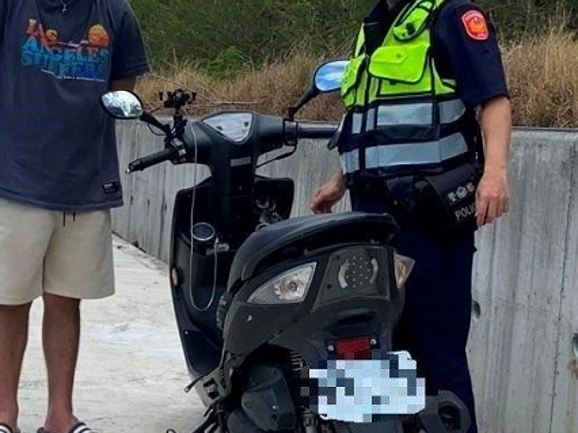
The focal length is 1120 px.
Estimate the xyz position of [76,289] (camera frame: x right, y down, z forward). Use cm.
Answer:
(-83, 29, 435)

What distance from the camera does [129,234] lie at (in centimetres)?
1180

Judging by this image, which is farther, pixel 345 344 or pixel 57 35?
pixel 57 35

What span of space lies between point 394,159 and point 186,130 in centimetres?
98

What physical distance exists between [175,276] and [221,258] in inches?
12.5

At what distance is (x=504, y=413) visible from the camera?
14.6 feet

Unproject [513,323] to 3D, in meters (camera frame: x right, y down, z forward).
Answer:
(0.86, 0.41, 4.35)

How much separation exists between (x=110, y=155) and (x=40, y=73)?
1.54ft

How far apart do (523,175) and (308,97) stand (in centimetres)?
89

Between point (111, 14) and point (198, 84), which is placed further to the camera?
point (198, 84)

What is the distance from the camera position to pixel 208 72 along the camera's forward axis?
53.1ft

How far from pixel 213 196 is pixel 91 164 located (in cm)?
49

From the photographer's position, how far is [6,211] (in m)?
4.19

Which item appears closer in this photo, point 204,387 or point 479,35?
point 479,35

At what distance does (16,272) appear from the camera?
4.20 m

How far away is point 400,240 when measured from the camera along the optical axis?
144 inches

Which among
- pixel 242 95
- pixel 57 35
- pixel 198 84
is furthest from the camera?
pixel 198 84

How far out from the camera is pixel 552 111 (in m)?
5.41

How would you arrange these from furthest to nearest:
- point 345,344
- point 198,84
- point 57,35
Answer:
1. point 198,84
2. point 57,35
3. point 345,344

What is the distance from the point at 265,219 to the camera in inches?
169

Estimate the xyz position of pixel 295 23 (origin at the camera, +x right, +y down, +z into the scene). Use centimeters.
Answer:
(8, -255, 1486)

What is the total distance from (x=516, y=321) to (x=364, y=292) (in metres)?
1.19

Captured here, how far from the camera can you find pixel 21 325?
4.36m
